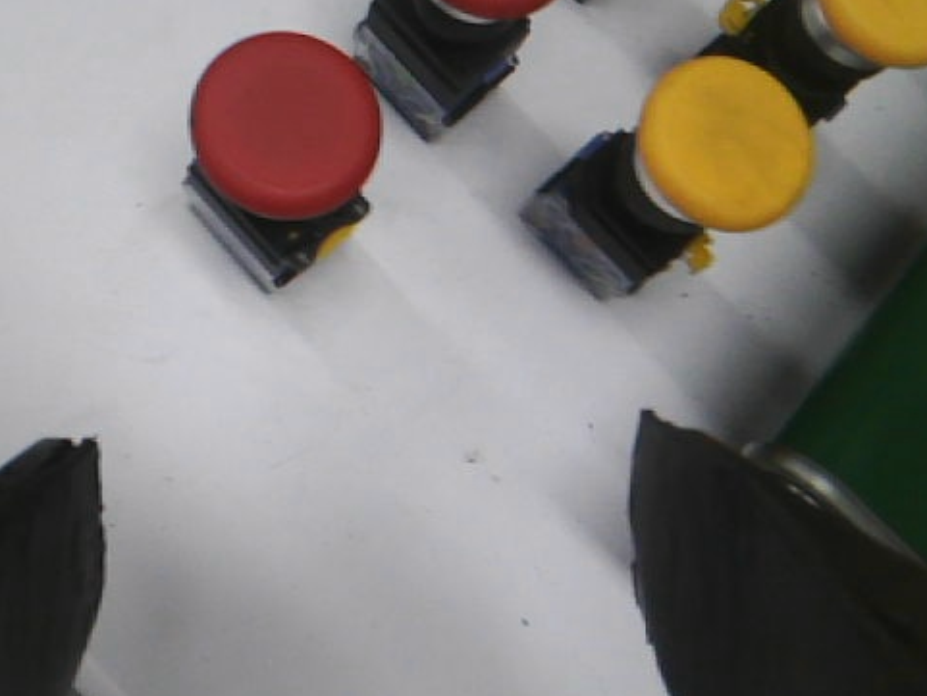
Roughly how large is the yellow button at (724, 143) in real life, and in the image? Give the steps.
Real size ≈ 3.8 cm
Opposite edges: (660, 79), (790, 209)
Size in the image = √((790 − 660)² + (209 − 79)²) = 184 px
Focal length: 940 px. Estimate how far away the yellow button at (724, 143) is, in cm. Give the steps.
Distance = focal length × real size ÷ size in the image = 940 × 3.8 ÷ 184 = 19.4 cm
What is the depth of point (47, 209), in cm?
25.0
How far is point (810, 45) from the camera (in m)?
0.230
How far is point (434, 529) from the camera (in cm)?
24.7
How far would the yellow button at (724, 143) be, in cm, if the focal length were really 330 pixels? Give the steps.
Distance = focal length × real size ÷ size in the image = 330 × 3.8 ÷ 184 = 6.8 cm
